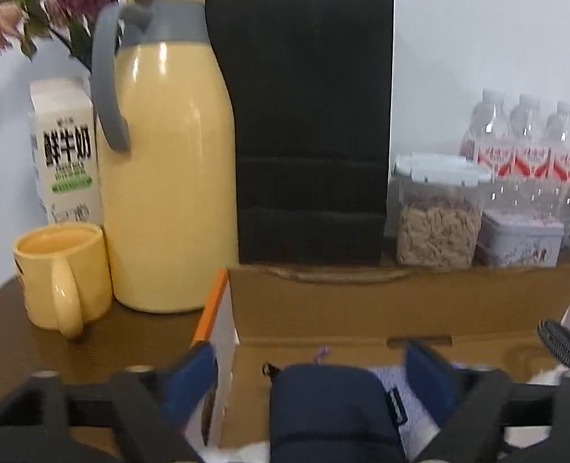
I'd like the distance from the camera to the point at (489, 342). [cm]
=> about 33.5 cm
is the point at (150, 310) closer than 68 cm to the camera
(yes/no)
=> yes
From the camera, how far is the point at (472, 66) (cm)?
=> about 53.8 cm
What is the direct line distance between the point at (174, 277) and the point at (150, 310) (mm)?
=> about 43 mm
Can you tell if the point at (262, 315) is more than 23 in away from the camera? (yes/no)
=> no
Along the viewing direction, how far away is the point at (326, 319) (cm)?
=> about 33.9 cm
